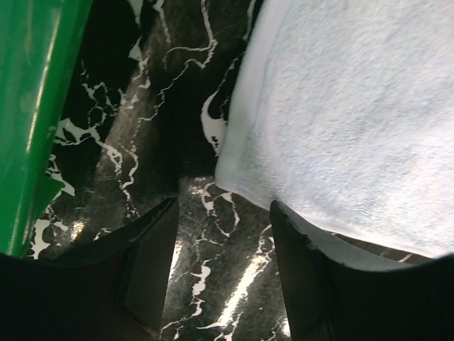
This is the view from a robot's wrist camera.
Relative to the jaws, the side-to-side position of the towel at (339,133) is 2.5 inches right.
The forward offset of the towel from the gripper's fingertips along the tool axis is 1.4 inches.
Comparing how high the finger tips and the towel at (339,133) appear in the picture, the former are lower.
